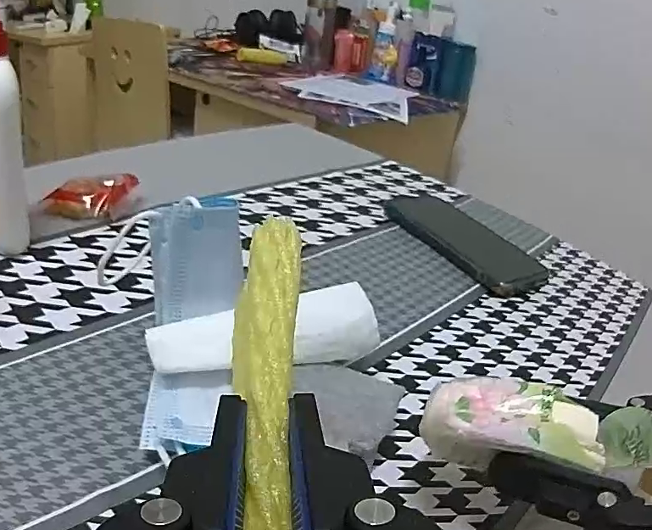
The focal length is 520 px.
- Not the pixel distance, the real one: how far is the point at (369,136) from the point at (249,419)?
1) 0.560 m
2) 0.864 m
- 2
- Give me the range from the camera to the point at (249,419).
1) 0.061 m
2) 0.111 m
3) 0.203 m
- 2
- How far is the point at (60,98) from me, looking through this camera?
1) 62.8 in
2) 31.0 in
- 1
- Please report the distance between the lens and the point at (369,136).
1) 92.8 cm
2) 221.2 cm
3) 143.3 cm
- 1
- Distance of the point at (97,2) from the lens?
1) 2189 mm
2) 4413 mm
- 1
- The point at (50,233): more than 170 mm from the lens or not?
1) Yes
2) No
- 1
